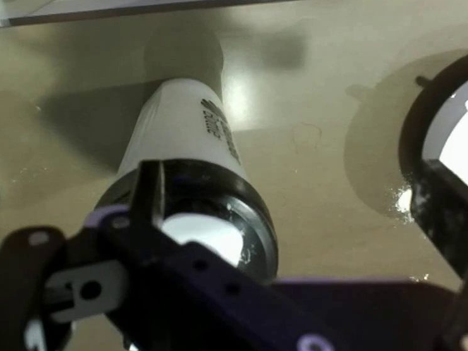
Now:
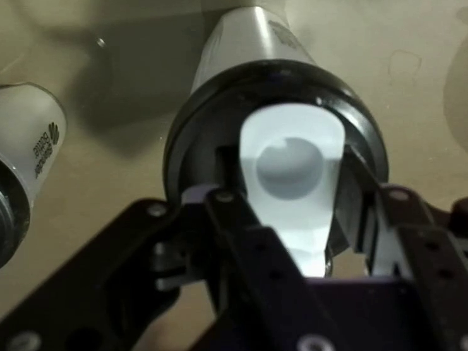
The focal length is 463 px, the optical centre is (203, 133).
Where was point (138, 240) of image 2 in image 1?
on the gripper
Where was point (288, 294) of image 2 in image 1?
on the gripper
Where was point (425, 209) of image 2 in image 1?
on the gripper
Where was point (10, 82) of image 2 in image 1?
out of view
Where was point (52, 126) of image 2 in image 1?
out of view
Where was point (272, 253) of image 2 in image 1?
on the gripper
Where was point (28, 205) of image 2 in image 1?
out of view
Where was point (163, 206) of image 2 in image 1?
on the gripper
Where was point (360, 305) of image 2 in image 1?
on the gripper
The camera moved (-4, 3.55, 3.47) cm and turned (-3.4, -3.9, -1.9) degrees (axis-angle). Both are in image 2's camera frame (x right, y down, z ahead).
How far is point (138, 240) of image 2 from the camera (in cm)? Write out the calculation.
Match in image 1: it moves with the camera, so can't triangulate
Estimated depth ~ 10.7 cm
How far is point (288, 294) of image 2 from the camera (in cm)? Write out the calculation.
Match in image 1: it moves with the camera, so can't triangulate
Estimated depth ~ 8.2 cm
